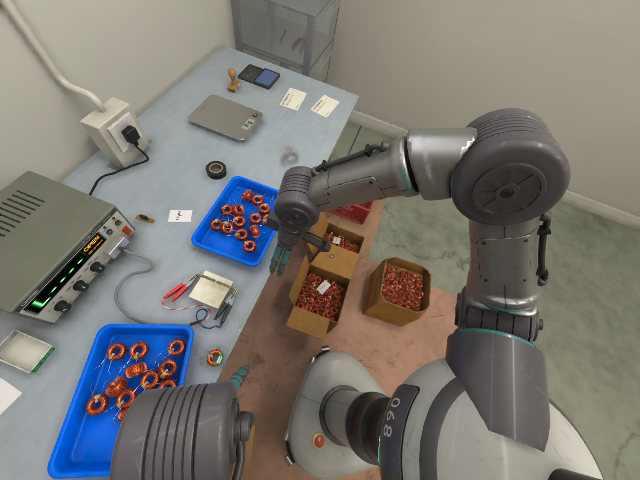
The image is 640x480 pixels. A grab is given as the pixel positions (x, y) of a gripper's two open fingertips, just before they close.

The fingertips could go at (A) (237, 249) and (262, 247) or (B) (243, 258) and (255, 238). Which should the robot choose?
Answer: A

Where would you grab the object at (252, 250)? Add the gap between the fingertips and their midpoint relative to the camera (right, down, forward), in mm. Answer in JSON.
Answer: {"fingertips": [[238, 250], [260, 246]], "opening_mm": 60, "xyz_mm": [-198, 24, 751]}

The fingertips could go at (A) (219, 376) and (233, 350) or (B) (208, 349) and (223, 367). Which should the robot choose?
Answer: B

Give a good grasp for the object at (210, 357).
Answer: [[208, 371], [223, 345]]

